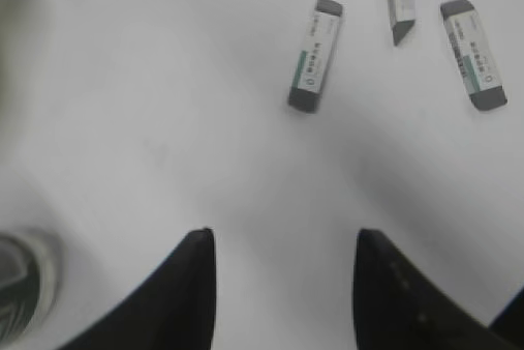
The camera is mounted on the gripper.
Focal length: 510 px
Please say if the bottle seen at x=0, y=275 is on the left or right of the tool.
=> Left.
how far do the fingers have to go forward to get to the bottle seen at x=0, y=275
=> 8.2 centimeters.
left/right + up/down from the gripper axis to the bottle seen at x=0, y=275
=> 11.9 centimeters to the left; 6.0 centimeters down.
